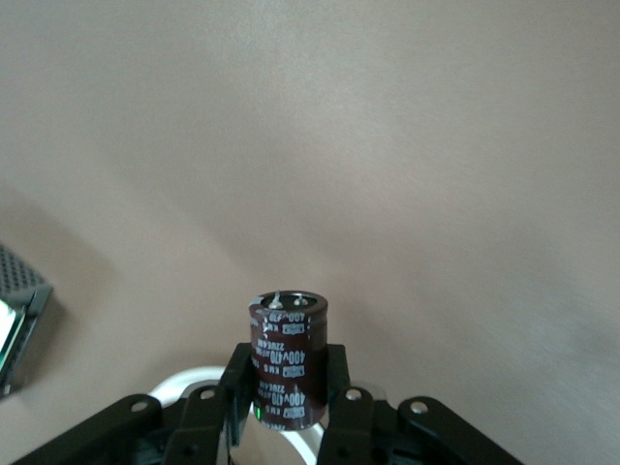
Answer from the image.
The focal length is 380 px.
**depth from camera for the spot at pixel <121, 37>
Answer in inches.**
9.3

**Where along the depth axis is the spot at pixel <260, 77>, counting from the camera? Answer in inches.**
8.7

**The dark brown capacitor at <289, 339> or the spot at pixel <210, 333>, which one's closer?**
dark brown capacitor at <289, 339>

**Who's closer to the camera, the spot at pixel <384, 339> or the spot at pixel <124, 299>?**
spot at pixel <384, 339>

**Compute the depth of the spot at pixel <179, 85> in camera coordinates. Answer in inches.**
9.2

